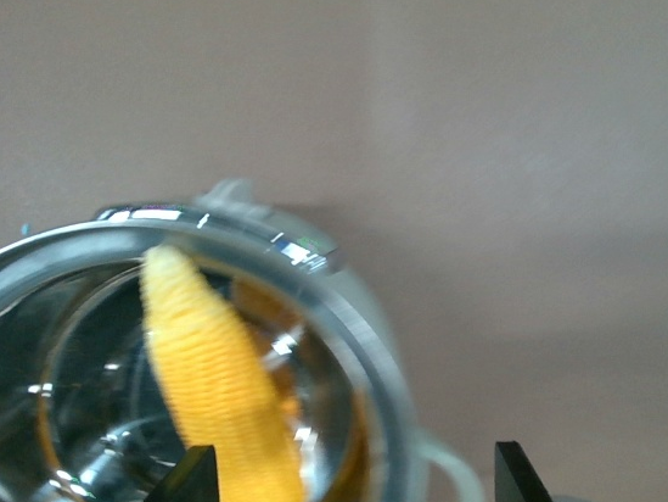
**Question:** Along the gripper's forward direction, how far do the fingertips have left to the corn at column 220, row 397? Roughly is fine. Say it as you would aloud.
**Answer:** forty millimetres

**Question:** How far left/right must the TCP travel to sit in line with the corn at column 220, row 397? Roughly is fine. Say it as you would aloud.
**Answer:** left sixty-two millimetres

